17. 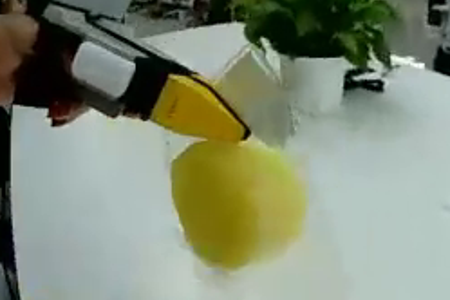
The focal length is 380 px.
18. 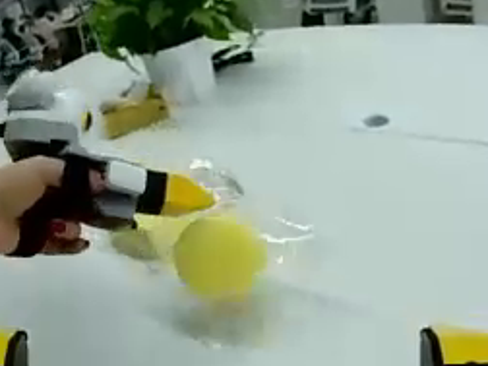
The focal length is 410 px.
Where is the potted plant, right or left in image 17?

right

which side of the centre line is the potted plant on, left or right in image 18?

left

